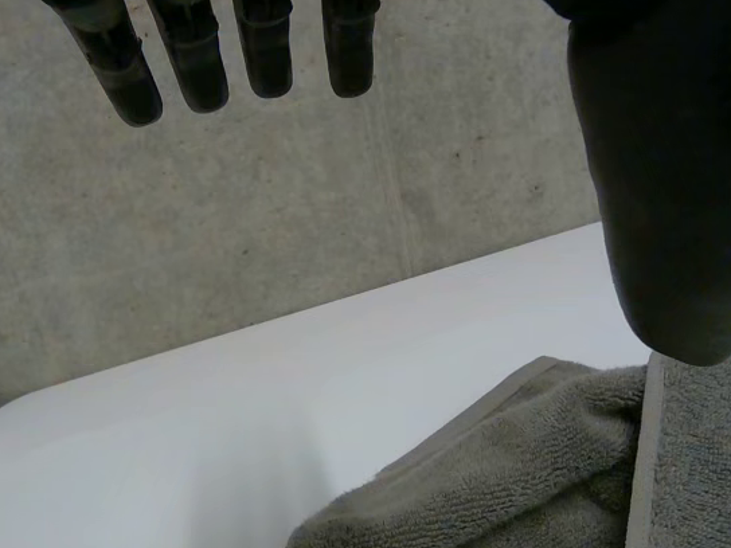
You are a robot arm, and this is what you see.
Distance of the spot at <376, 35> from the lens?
Approximately 64.4 centimetres.
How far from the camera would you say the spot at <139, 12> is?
Approximately 57.1 centimetres.
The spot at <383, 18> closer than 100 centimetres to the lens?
Yes.
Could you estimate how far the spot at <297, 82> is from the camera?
Approximately 63.7 centimetres.
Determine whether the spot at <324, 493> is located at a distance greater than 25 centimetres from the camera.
Yes.
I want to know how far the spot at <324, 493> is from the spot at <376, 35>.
Approximately 52.3 centimetres.
